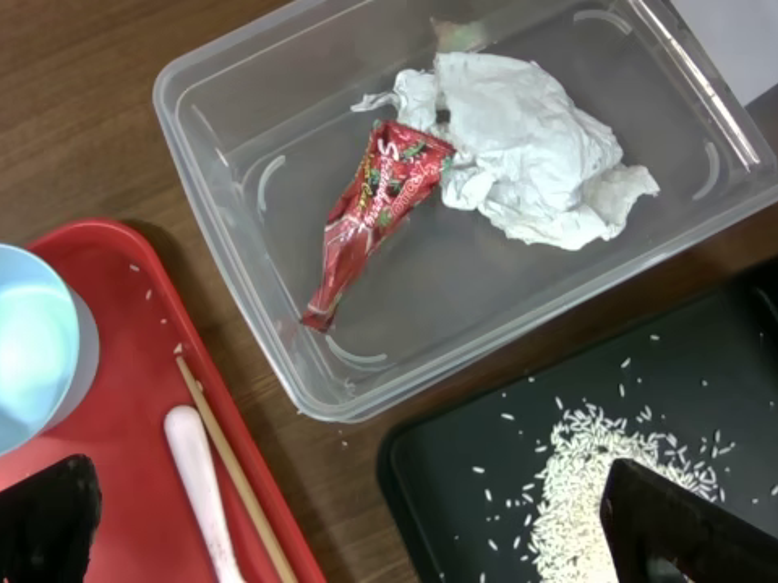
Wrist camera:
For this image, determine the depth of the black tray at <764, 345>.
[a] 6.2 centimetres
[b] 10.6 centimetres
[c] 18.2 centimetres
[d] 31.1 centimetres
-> [d]
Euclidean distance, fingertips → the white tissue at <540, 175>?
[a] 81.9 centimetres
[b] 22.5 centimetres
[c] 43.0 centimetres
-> [b]
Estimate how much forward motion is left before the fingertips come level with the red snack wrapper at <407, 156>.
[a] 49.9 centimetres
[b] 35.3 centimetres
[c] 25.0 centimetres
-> [c]
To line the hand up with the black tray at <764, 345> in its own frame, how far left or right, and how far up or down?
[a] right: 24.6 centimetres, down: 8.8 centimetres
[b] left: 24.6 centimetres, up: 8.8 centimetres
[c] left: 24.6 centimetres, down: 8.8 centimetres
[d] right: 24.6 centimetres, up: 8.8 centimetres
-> [a]
